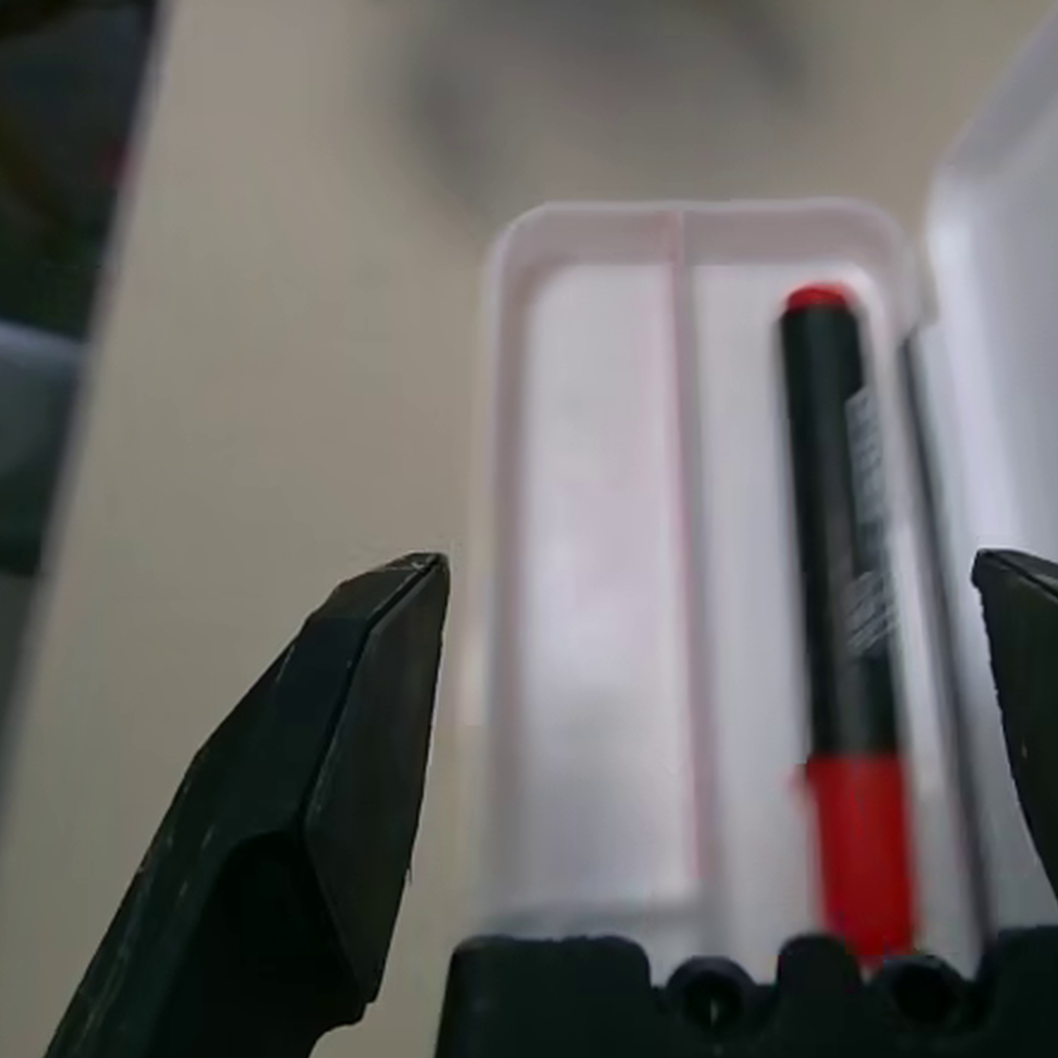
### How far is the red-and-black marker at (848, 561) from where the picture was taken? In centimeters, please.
The red-and-black marker at (848, 561) is at a depth of 16.5 cm.

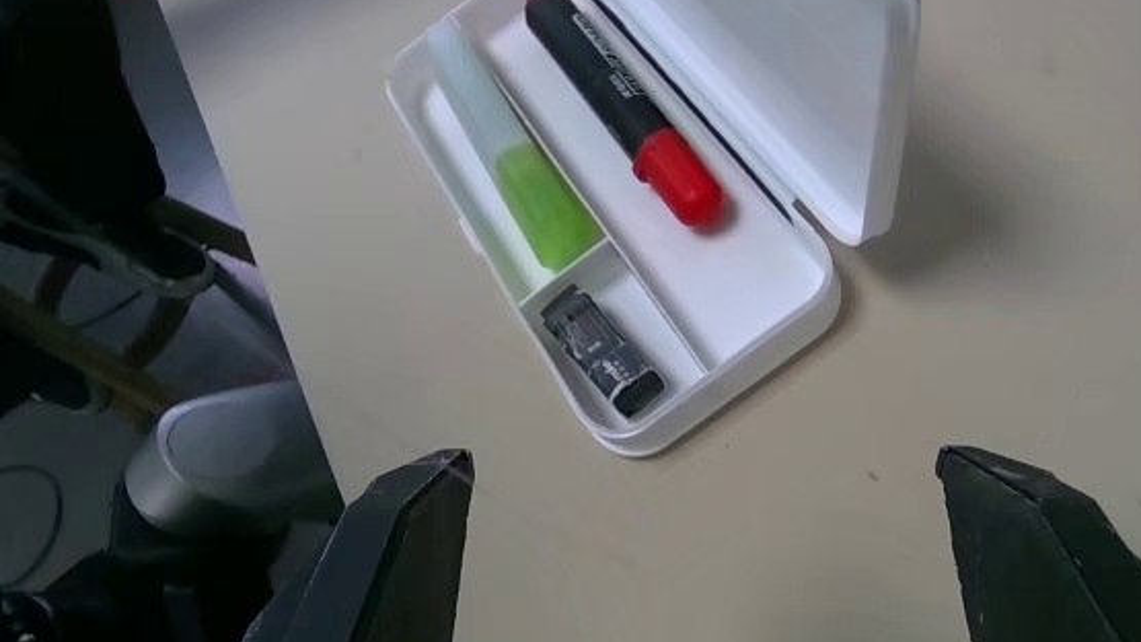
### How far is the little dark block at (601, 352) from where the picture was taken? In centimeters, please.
The little dark block at (601, 352) is at a depth of 23.8 cm.

